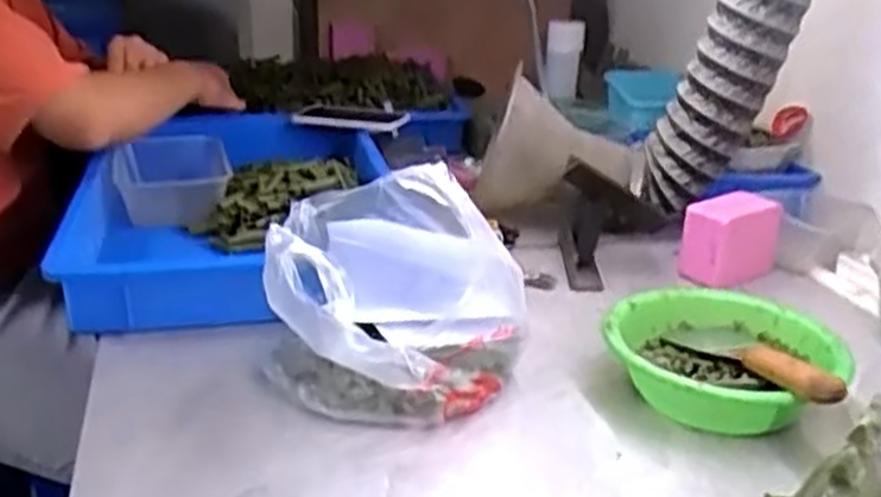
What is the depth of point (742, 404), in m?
0.75
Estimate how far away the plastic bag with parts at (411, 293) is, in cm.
73.9
